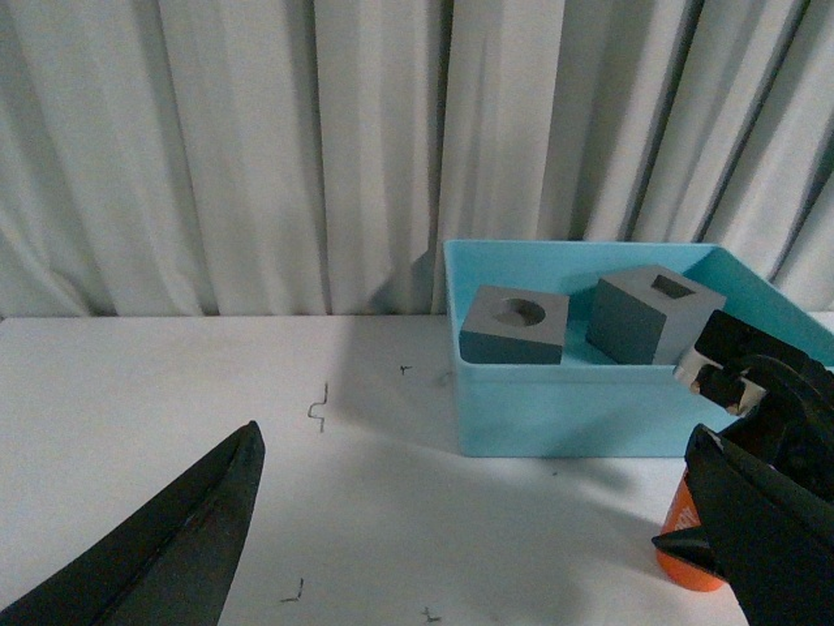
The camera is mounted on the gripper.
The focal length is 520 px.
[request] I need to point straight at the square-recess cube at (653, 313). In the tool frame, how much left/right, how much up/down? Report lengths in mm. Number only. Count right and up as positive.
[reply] +216, -171
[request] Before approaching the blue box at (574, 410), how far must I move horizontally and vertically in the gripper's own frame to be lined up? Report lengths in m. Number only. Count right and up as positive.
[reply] +0.114, -0.193
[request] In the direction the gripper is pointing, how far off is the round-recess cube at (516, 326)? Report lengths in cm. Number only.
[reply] 31.4
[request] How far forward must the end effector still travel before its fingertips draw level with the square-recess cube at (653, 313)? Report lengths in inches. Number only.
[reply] 13.8
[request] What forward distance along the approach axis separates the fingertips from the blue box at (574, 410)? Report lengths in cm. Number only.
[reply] 23.7
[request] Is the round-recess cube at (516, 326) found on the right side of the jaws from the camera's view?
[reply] yes
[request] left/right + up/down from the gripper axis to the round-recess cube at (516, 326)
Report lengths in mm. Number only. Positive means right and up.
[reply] +79, -163
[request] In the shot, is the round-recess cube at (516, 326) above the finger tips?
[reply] yes
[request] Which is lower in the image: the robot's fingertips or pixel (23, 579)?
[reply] pixel (23, 579)
